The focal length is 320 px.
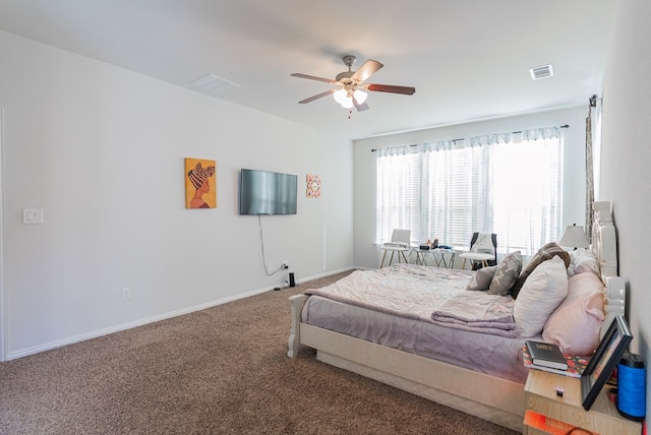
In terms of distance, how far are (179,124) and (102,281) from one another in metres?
1.97

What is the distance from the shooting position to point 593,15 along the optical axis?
2.40m

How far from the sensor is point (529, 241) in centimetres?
487

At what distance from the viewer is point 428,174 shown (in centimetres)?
582

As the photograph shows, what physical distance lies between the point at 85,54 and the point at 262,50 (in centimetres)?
175

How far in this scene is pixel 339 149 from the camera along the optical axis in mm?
6492

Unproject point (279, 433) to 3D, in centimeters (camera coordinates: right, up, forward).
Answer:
(-27, -127, 187)

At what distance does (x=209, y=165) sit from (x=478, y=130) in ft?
14.2

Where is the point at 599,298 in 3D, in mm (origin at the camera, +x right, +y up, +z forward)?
(1470, -434, 1706)

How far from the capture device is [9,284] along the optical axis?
273cm

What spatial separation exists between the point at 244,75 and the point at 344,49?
1.23m

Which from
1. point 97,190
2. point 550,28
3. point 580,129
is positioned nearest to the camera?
point 550,28

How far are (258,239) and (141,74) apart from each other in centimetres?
256

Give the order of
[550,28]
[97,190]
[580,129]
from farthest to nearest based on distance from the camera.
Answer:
[580,129]
[97,190]
[550,28]

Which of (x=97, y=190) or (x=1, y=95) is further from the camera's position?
(x=97, y=190)

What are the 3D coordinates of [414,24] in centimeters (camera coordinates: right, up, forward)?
(72, 155, 256)

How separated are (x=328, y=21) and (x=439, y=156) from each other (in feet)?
12.5

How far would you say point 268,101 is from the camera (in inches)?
171

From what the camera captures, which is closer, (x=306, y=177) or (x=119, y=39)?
(x=119, y=39)

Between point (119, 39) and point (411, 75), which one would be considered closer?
point (119, 39)

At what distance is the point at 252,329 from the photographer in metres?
3.42

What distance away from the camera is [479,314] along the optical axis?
221 centimetres

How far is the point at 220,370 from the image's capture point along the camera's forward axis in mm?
2572
